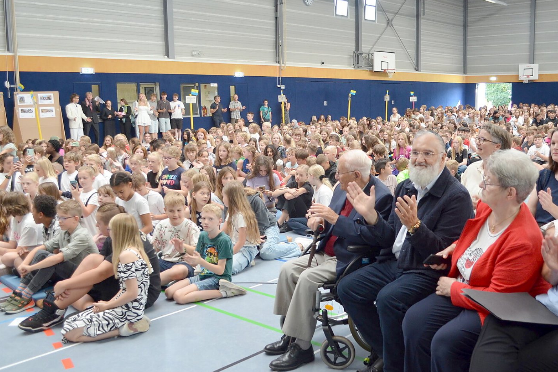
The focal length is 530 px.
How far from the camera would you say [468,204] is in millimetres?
3423

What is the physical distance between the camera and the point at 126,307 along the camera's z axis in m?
4.56

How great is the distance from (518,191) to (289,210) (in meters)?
5.50

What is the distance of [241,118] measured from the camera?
68.3 ft

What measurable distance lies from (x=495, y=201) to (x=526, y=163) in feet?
0.82

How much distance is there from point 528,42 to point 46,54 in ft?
84.7

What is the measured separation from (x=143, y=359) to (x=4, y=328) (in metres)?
1.69

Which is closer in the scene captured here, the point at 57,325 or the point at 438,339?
the point at 438,339

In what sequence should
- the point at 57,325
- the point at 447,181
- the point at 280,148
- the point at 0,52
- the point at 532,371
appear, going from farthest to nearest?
the point at 0,52 > the point at 280,148 > the point at 57,325 > the point at 447,181 > the point at 532,371

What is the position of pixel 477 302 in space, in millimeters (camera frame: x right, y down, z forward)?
(979, 574, 2595)

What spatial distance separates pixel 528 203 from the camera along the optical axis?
15.0ft

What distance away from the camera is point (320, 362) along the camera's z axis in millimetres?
3948

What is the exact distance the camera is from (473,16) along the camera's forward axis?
104ft

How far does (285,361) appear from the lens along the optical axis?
3.86 metres

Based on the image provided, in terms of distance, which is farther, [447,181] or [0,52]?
[0,52]

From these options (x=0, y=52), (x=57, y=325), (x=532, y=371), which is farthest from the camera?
(x=0, y=52)

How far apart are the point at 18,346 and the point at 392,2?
25887 mm

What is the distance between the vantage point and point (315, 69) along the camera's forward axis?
23.1 metres

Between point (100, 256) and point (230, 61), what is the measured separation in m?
16.0

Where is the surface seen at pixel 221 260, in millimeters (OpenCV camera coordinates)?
(-582, 750, 5338)

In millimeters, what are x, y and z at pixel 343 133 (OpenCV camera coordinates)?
(1995, -1627, 16457)

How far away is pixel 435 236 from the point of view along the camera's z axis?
324cm

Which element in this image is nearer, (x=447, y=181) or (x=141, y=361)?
(x=447, y=181)
